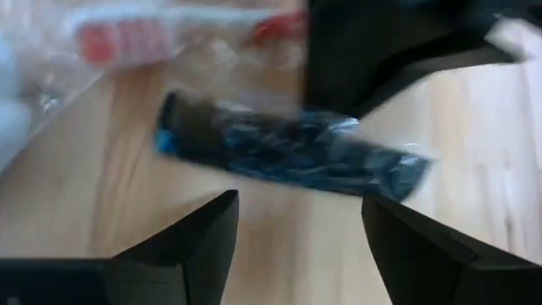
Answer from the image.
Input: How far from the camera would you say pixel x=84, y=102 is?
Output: 99 millimetres
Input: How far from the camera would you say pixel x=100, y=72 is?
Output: 102 millimetres
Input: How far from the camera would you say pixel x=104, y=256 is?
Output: 96 millimetres
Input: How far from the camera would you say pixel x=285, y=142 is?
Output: 128 millimetres
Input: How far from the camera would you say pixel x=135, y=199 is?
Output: 101 millimetres
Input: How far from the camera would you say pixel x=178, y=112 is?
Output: 112 millimetres
